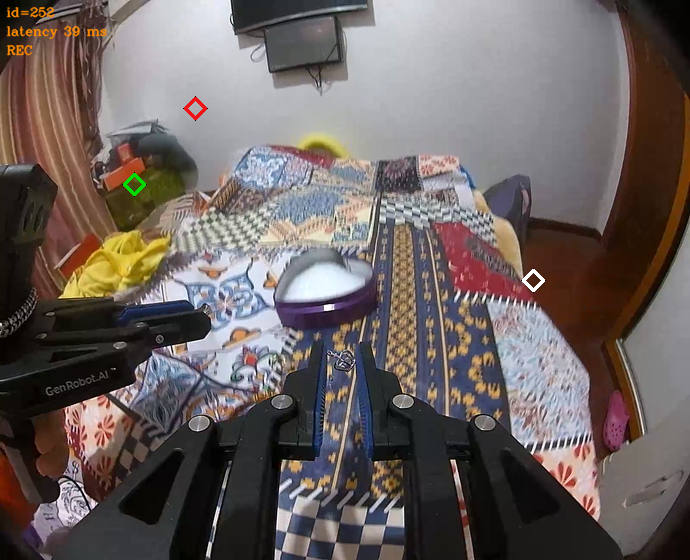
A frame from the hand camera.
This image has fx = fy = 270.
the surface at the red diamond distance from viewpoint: 1257 millimetres
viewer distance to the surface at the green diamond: 1178 millimetres
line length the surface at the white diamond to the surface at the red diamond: 2220 millimetres
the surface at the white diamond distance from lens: 1103 millimetres
